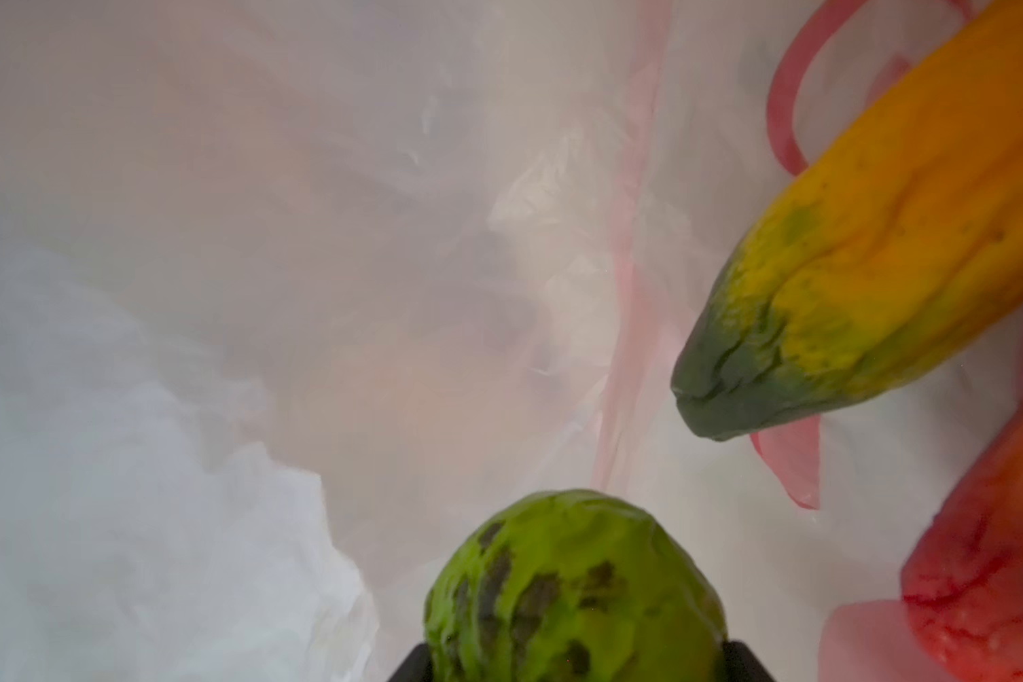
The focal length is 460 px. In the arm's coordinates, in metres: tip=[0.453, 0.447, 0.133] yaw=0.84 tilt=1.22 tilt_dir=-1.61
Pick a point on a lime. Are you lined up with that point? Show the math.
Lime: at (576, 645)
Where the gripper would land if lowered straight down: (966, 439)
Error right in the image ~ -0.003 m
Error up in the image ~ 0.028 m (measured in the arm's xy plane; from this camera angle, the point appears below the landing spot)
Image right, in the arm's axes = (cos(yaw), sin(yaw)) = (cos(0.84), sin(0.84)) = (0.667, 0.745)
Image up, in the arm's axes = (-sin(yaw), cos(yaw)) = (-0.745, 0.667)
Move = error right * image right + error up * image up = -0.003 * (0.667, 0.745) + 0.028 * (-0.745, 0.667) = (-0.023, 0.016) m
Goal = tip + move = (0.453, 0.447) + (-0.023, 0.016) = (0.430, 0.463) m
Length of the move = sqrt((-0.023)**2 + 0.016**2) = 0.028 m
Lined up (within 0.02 m)? 0.028 >= 0.02, so no
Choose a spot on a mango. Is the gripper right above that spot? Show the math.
Mango: at (929, 209)
Where the gripper would land if lowered straight down: (966, 439)
Error right in the image ~ -0.030 m
Error up in the image ~ 0.059 m
Image right, in the arm's axes = (cos(yaw), sin(yaw)) = (cos(0.84), sin(0.84)) = (0.667, 0.745)
Image up, in the arm's axes = (-sin(yaw), cos(yaw)) = (-0.745, 0.667)
Move = error right * image right + error up * image up = -0.030 * (0.667, 0.745) + 0.059 * (-0.745, 0.667) = (-0.064, 0.017) m
Goal = tip + move = (0.453, 0.447) + (-0.064, 0.017) = (0.389, 0.464) m
Length of the move = sqrt((-0.064)**2 + 0.017**2) = 0.066 m
Lined up (within 0.02 m)? 0.066 >= 0.02, so no
